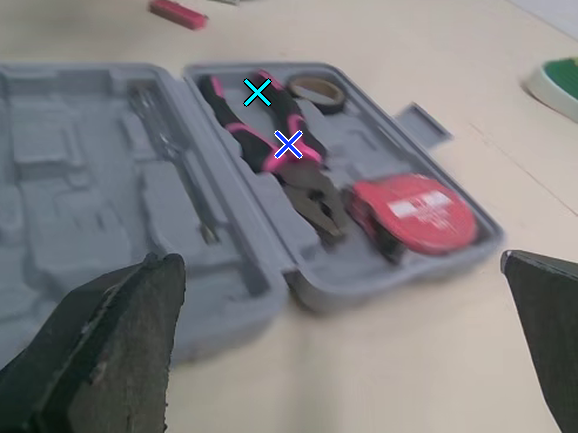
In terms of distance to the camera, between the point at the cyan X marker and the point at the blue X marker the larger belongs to the point at the cyan X marker.
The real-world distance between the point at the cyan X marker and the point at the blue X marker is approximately 3 inches.
